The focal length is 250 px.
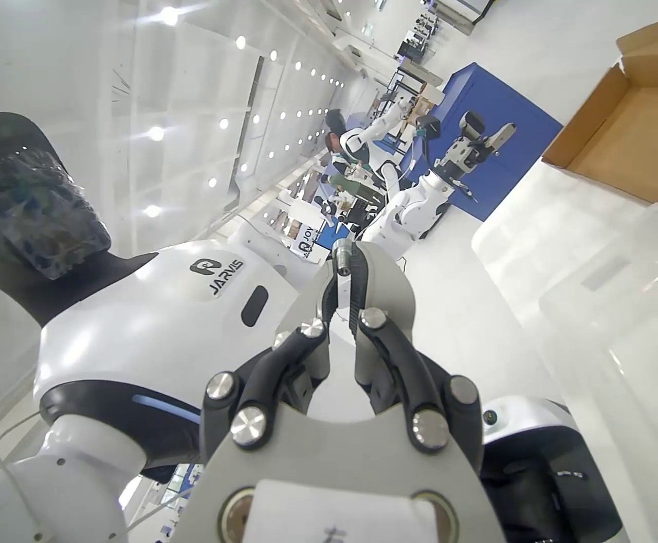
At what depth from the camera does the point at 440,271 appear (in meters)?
2.075

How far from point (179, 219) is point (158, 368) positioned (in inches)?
203.59

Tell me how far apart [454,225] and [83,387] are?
2.419 meters

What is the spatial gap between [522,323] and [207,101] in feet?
16.538

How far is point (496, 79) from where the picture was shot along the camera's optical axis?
3.925 ft

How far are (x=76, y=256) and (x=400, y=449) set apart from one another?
0.405 m

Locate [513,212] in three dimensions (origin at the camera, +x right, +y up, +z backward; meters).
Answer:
(0.453, 0.119, -0.628)

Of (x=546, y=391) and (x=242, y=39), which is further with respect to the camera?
(x=242, y=39)

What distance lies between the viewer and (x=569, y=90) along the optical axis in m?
1.590

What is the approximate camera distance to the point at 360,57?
5.787m

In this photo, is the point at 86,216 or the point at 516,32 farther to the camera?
the point at 516,32

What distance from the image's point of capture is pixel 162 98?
321.0cm

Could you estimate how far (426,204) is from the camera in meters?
0.540

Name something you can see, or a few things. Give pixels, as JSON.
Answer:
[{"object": "small metal threaded fitting", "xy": [342, 255]}]

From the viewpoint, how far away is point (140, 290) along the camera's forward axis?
270 mm

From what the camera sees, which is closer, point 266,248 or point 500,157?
point 266,248

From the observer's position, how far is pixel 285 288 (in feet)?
1.278

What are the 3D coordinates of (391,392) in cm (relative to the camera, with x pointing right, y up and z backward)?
(1.7, -4.0, -7.4)
